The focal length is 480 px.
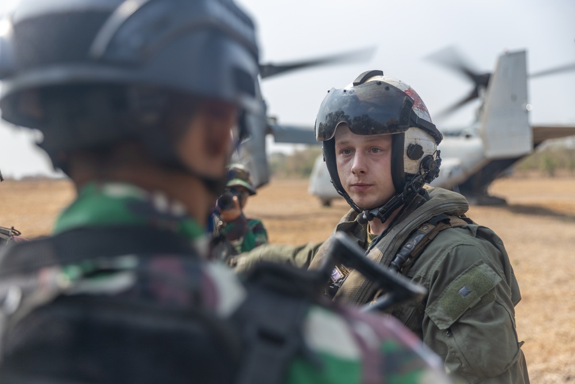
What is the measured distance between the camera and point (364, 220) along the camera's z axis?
2648 millimetres

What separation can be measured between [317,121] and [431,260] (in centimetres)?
107

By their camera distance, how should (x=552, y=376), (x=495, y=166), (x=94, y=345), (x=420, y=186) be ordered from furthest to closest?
(x=495, y=166), (x=552, y=376), (x=420, y=186), (x=94, y=345)

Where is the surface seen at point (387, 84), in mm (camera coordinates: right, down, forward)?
(541, -580, 2582)

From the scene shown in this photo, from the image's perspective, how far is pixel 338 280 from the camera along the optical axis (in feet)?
7.95

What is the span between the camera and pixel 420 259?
2.24 m

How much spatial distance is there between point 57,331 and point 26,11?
63 centimetres

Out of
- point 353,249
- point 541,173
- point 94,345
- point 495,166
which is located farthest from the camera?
point 541,173

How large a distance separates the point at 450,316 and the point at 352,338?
1326 mm

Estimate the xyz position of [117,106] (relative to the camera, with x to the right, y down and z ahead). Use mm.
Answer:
(-326, -163, 913)

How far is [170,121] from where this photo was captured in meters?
0.93

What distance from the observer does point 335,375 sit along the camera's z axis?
828mm

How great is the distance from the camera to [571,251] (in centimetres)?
1056

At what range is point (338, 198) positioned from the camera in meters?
21.3

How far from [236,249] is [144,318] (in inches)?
147

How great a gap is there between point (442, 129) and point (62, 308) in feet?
69.9

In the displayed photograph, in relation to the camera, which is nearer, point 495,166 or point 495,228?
point 495,228

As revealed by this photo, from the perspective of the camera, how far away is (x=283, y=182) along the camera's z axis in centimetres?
5422

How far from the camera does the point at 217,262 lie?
1.02 m

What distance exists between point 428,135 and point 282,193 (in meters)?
30.4

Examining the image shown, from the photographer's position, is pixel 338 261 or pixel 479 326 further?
pixel 479 326

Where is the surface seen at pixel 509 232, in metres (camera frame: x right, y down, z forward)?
(6.15, 1.12, 13.21)

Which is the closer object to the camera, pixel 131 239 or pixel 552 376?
pixel 131 239
